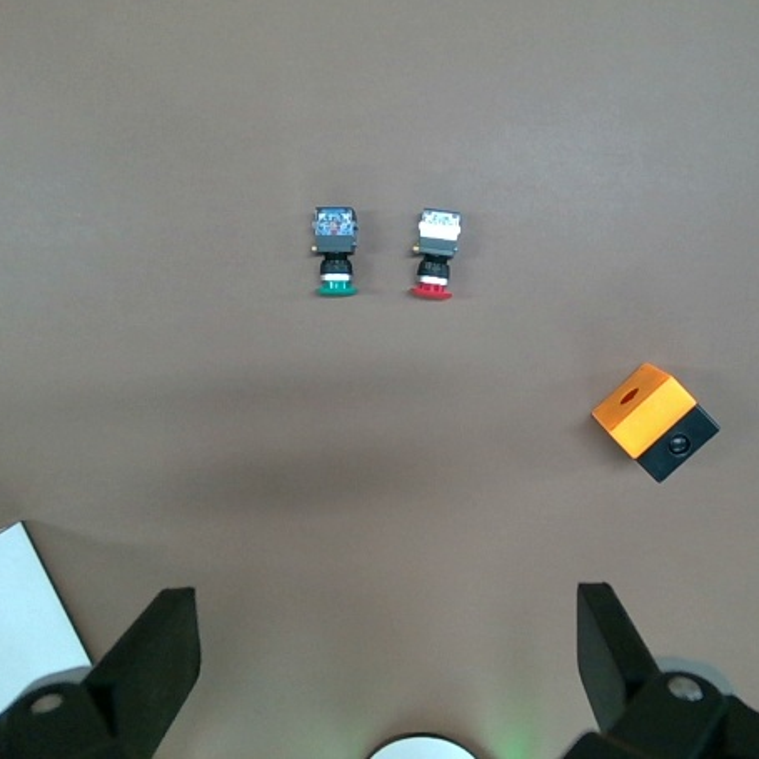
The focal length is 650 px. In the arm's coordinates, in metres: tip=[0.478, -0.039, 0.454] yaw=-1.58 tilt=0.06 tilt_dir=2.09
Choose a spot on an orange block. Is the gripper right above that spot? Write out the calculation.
Orange block: at (648, 404)
Going straight down, the gripper lands at: (441, 353)
Error right in the image ~ 0.174 m
Error up in the image ~ -0.034 m
Image right, in the arm's axes = (cos(yaw), sin(yaw)) = (cos(-1.58), sin(-1.58)) = (-0.009, -1.000)
Image up, in the arm's axes = (-sin(yaw), cos(yaw)) = (1.000, -0.009)
Move = error right * image right + error up * image up = 0.174 * (-0.009, -1.000) + (-0.034) * (1.000, -0.009) = (-0.036, -0.174) m
Goal = tip + move = (0.478, -0.039) + (-0.036, -0.174) = (0.442, -0.213) m
Length of the move = sqrt((-0.036)**2 + (-0.174)**2) = 0.178 m
Lined up (within 0.02 m)? 0.178 >= 0.02, so no
